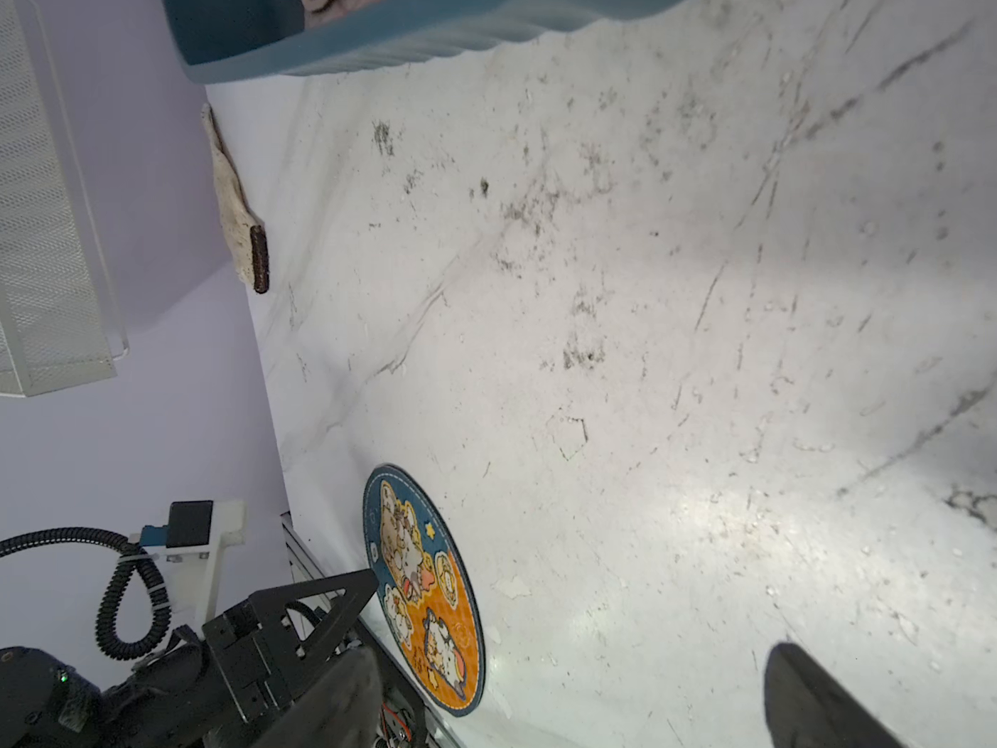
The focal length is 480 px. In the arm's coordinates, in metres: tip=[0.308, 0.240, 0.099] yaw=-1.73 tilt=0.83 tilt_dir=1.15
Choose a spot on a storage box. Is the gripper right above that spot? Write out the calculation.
Storage box: at (411, 34)
Spot straight below the gripper: (764, 525)
Error right in the image ≈ -0.062 m
Error up in the image ≈ 0.121 m
Image right, in the arm's axes = (cos(yaw), sin(yaw)) = (cos(-1.73), sin(-1.73)) = (-0.159, -0.987)
Image up, in the arm's axes = (-sin(yaw), cos(yaw)) = (0.987, -0.159)
Move = error right × image right + error up × image up = -0.062 × (-0.159, -0.987) + 0.121 × (0.987, -0.159) = (0.129, 0.042) m
Target = tip + move = (0.308, 0.240) + (0.129, 0.042) = (0.437, 0.282) m
Length of the move = √(0.129² + 0.042²) = 0.136 m
Lined up (within 0.02 m)? 0.136 ≥ 0.02, so no
